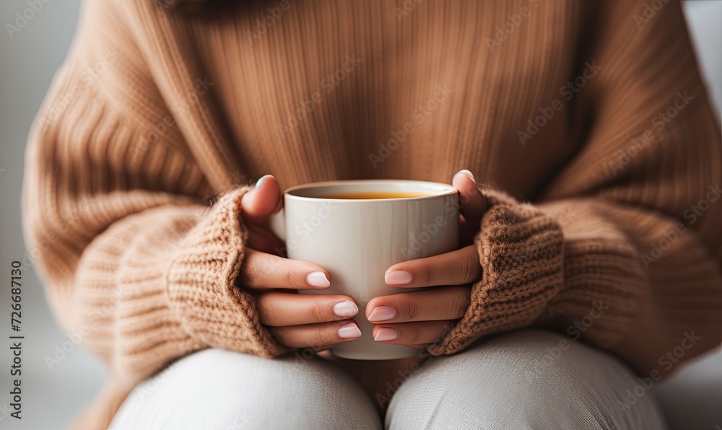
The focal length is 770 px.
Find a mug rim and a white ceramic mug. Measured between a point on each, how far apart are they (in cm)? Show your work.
Mug rim: pixel (370, 182), depth ≈ 43.9 cm
White ceramic mug: pixel (367, 242), depth ≈ 37.4 cm
Offset across the image ≈ 3.2 cm
Depth offset = 43.9 - 37.4 = 6.5 cm
Straight-line distance = sqrt(offset across the image^2 + depth offset^2) = sqrt(3.2^2 + 6.5^2) = 7.2 cm
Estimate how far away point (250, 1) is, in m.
0.529
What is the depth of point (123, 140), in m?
0.559
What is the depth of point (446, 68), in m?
0.550
